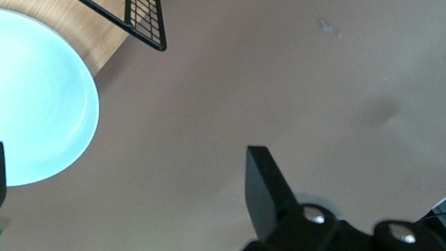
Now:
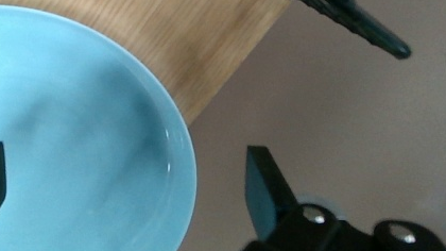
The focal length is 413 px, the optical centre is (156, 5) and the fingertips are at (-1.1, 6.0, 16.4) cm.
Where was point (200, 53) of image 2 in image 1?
[102, 30]
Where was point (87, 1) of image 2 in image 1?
[32, 0]
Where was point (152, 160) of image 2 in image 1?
[76, 91]
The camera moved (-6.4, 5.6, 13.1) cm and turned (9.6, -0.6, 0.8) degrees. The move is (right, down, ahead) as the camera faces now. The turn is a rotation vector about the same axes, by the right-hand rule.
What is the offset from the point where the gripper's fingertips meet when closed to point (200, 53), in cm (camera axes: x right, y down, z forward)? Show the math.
In image 1: (102, 30)
Lens distortion: small
With the camera's turn undone = (102, 30) rotated by (-9.6, 0.6, -0.8) degrees = (106, 102)
Disparity in x = 106 − 200 = -94 px
Pixels from centre = 106 − 156 = -50 px
Depth = (focal length × move right − pixels from centre × move ahead) / disparity = (413 × (-6.4) − (-50) × 13.1) / (-94) = (-2643.2 − (-655)) / (-94) = -1988.2 / (-94) = 21.2 cm
Right of the camera = (x − centre x) × depth / focal length = (200 − 156) × 21.2 / 413 = 2.3 cm
Down from the camera = (y − centre y) × depth / focal length = (53 − 5) × 21.2 / 413 = 2.5 cm
Offset = (right, down, depth) − fingertips = (2.3, 2.5, 21.2) − (-1.1, 6.0, 16.4) = (3.4, -3.5, 4.8) cm
Between the fingers? no
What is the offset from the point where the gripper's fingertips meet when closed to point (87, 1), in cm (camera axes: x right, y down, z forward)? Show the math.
In image 1: (32, 0)
Lens distortion: small
With the camera's turn undone = (32, 0) rotated by (-9.6, 0.6, -0.8) degrees = (36, 71)
Disparity in y = 71 − 1 = 70 px
Pixels from centre = 71 − 5 = 66 px
Depth = (focal length × move down − pixels from centre × move ahead) / disparity = (413 × 5.6 − 66 × 13.1) / 70 = (2312.8 − 864.6) / 70 = 1448.2 / 70 = 20.7 cm
Right of the camera = (x − centre x) × depth / focal length = (87 − 156) × 20.7 / 413 = -3.5 cm
Down from the camera = (y − centre y) × depth / focal length = (1 − 5) × 20.7 / 413 = -0.2 cm
Offset = (right, down, depth) − fingertips = (-3.5, -0.2, 20.7) − (-1.1, 6.0, 16.4) = (-2.4, -6.2, 4.3) cm
Between the fingers? no
